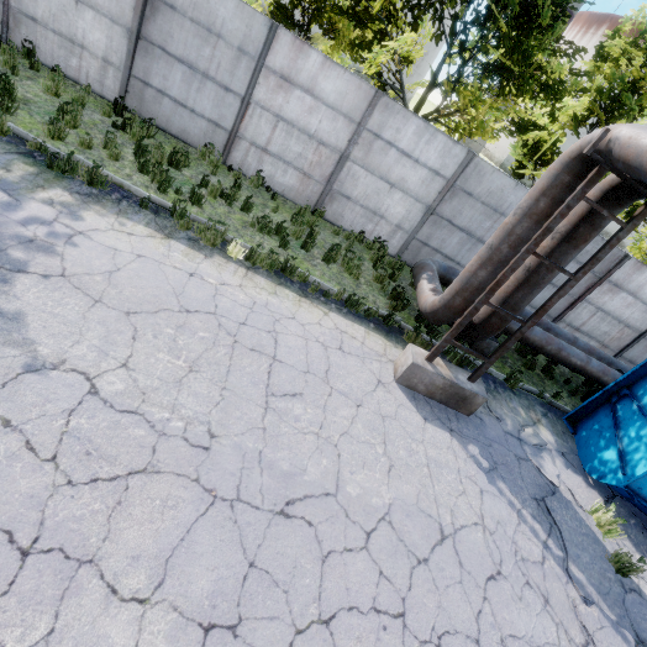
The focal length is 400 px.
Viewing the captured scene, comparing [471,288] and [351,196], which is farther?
[351,196]

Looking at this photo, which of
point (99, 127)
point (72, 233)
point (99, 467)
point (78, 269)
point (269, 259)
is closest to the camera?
point (99, 467)

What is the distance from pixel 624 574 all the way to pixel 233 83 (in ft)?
42.8

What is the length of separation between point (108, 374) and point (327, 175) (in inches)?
320

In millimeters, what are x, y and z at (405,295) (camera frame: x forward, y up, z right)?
(10602, 786, 2253)

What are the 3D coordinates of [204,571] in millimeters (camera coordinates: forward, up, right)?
(3959, -2315, -1109)

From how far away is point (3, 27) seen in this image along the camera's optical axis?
9.59m

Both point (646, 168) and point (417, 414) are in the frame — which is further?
point (417, 414)

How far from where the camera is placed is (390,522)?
5299mm

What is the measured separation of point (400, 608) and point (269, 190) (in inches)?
389

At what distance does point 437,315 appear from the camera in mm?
7660

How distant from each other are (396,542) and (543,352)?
23.4 ft

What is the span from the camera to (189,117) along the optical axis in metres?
10.4

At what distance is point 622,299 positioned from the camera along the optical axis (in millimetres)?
12197

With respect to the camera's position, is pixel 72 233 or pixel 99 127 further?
pixel 99 127

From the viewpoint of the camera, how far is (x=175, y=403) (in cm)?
506

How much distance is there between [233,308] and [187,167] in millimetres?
5065

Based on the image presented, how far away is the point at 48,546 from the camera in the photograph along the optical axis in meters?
3.57

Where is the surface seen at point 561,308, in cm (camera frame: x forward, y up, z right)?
(1255, 53, 781)

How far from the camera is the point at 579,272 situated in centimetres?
611

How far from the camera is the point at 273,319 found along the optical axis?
23.5ft

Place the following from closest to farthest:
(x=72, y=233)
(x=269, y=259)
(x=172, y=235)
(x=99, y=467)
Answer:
(x=99, y=467) < (x=72, y=233) < (x=172, y=235) < (x=269, y=259)

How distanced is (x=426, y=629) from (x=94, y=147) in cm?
1006
